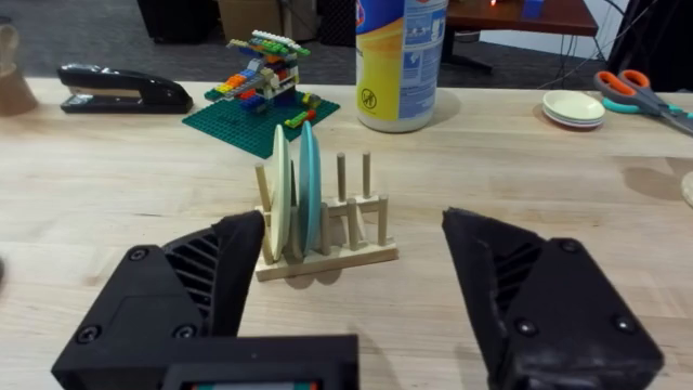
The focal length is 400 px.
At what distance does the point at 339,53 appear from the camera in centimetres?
302.1

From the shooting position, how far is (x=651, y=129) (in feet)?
1.746

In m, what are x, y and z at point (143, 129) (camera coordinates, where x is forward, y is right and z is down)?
(0.543, -0.285, -0.082)

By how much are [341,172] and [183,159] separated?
23.0cm

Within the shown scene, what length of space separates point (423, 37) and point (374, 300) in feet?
0.974

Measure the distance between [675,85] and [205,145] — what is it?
2.278 meters

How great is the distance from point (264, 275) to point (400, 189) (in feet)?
0.590

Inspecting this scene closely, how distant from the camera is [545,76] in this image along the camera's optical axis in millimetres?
2637

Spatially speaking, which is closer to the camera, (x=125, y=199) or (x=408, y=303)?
(x=408, y=303)

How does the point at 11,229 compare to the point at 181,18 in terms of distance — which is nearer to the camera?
the point at 11,229

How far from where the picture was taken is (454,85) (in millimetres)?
2552

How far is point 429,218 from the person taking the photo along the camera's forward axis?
0.406 m

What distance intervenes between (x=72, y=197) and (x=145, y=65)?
2873 mm

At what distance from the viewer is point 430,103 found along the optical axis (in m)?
0.521

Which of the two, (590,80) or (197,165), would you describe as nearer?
(197,165)

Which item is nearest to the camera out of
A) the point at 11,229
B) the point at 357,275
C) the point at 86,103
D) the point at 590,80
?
the point at 357,275

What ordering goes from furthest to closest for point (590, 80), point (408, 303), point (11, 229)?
1. point (590, 80)
2. point (11, 229)
3. point (408, 303)

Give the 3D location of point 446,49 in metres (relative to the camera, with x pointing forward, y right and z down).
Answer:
(2.720, 0.655, -0.963)

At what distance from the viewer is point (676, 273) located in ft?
1.148

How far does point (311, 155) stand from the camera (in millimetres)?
299

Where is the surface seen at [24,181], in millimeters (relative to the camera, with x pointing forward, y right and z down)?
(459, -380, -9)

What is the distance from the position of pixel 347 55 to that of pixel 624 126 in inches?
103.98

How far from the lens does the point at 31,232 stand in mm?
396
